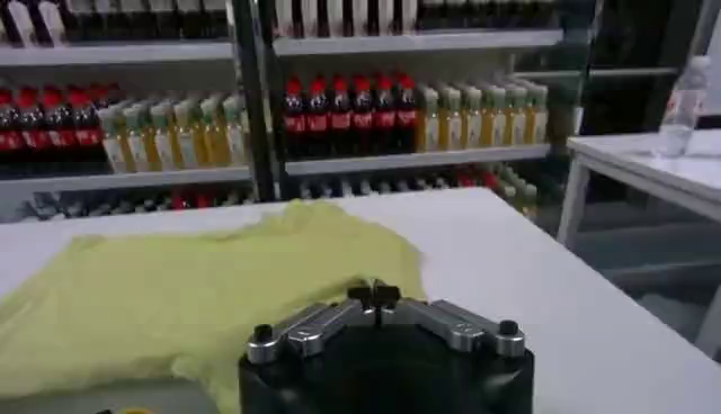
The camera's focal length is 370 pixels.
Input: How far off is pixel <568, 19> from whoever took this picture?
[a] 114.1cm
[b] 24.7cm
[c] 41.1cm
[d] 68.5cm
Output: [a]
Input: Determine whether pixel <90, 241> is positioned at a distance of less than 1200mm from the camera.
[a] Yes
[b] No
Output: [a]
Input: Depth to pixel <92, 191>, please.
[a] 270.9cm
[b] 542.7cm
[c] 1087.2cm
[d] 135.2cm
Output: [d]
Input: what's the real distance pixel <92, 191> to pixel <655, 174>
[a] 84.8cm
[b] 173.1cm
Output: [b]
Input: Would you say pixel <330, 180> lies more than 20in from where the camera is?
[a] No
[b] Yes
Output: [b]
